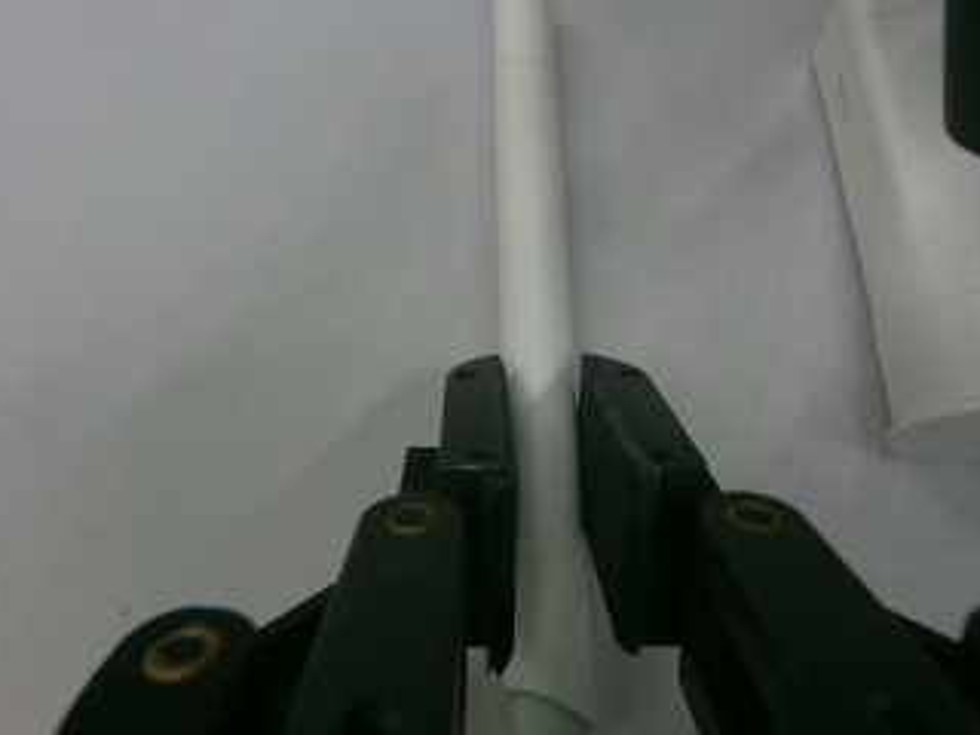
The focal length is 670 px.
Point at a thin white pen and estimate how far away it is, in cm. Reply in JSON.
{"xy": [534, 307], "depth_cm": 10.2}
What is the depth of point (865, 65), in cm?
12.2
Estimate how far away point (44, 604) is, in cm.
10.7
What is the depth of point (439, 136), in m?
0.142
